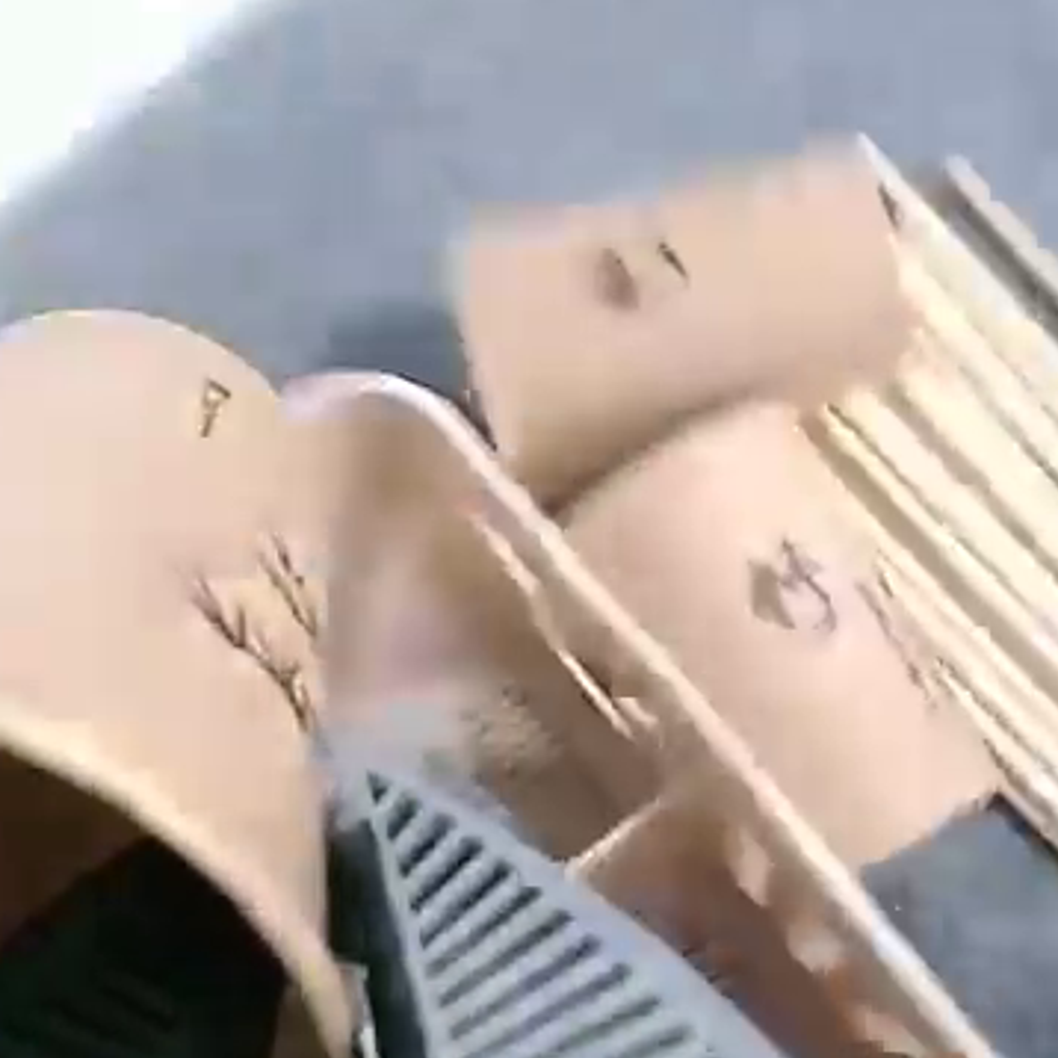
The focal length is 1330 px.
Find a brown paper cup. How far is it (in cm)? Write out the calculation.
Position in the image: (616, 320)
Endpoints: (471, 372), (895, 280)
Size in pixels = √((895 − 471)² + (372 − 280)²) = 434 px
Actual size ≈ 8.5 cm
Depth = focal length × actual size ÷ size in pixels = 1330 × 8.5 ÷ 434 = 26.0 cm
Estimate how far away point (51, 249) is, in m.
0.40
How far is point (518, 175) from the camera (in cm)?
36.6
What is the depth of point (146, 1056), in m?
0.09
